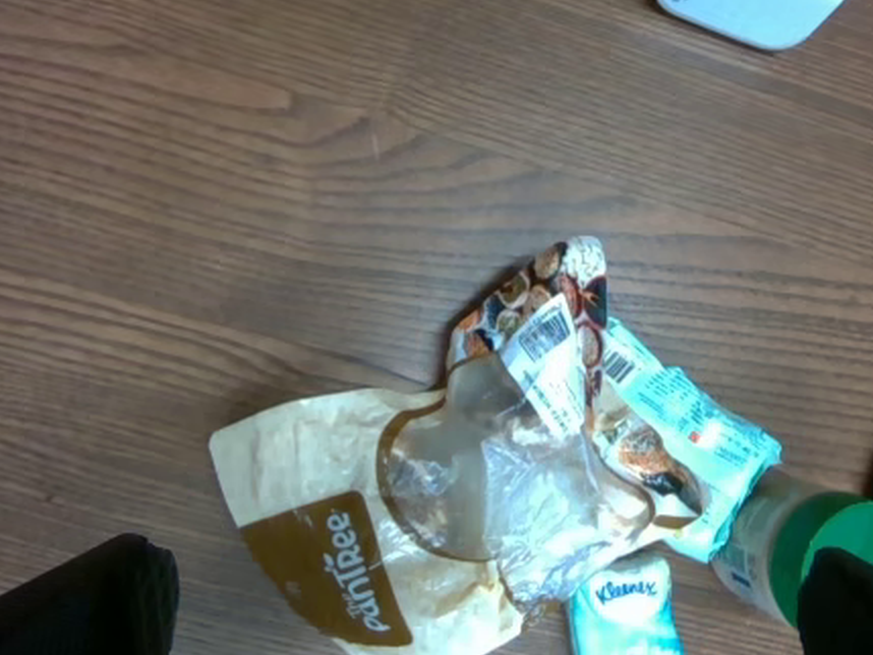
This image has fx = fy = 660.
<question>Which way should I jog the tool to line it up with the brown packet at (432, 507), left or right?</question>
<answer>left</answer>
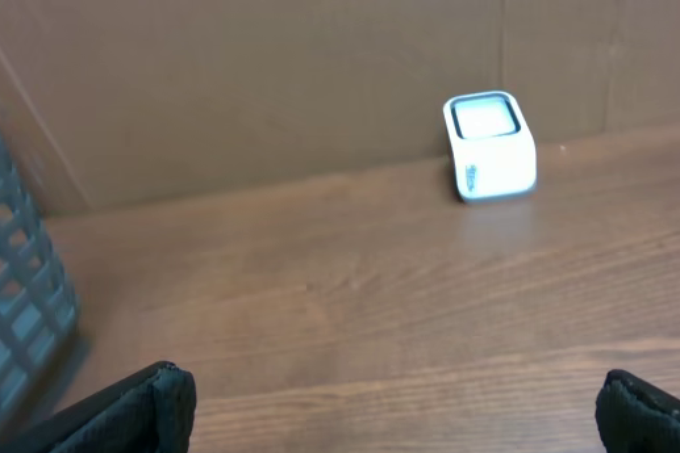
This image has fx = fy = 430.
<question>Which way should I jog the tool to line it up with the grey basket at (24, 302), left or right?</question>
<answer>left</answer>
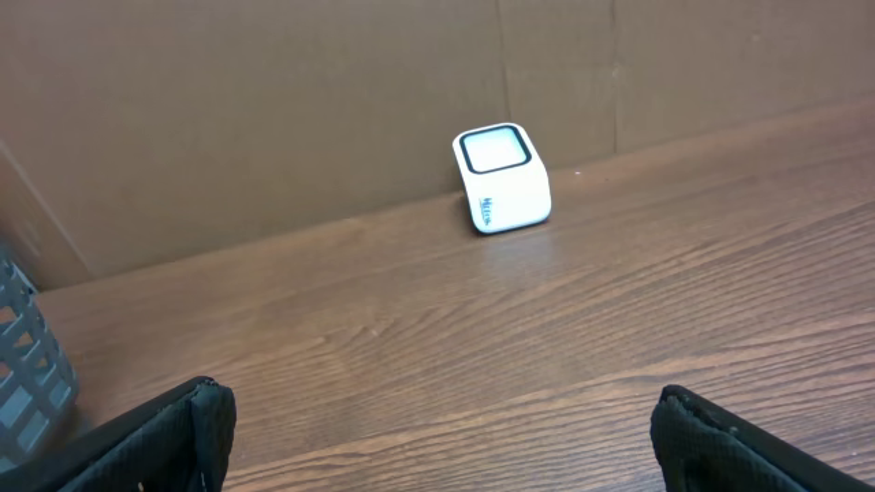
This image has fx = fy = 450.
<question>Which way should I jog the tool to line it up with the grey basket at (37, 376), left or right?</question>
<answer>left</answer>
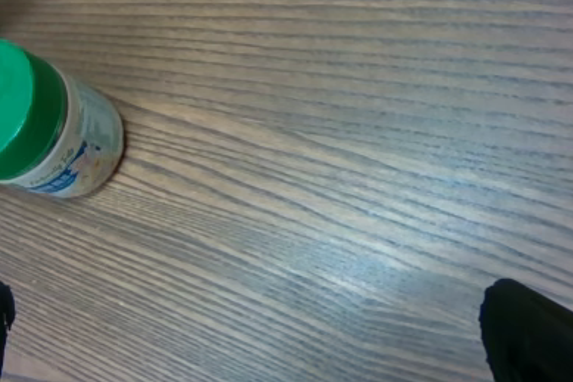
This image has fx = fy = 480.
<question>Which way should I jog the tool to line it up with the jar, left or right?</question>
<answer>left</answer>
